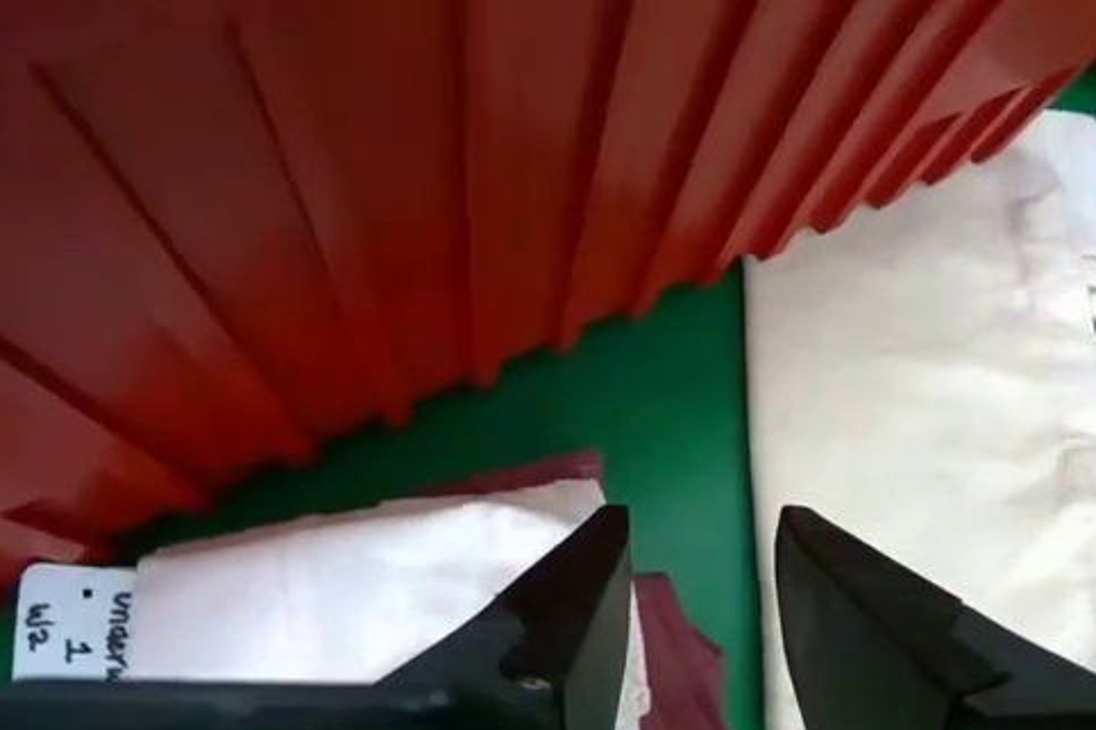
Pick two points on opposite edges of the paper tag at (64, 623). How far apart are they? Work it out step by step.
True span ≈ 3.0 cm
Edge pixels: (16, 620), (129, 628)
Span in pixels = √((129 - 16)² + (628 - 620)²) = 113 px
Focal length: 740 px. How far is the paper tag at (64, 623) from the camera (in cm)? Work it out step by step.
Depth = focal length · true span / span in pixels = 740 · 3.0 / 113 = 19.6 cm
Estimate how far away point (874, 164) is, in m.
0.265
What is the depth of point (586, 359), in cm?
27.6
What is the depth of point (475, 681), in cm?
5.9
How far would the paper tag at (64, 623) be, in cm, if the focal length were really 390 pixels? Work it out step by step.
Depth = focal length · true span / span in pixels = 390 · 3.0 / 113 = 10.4 cm
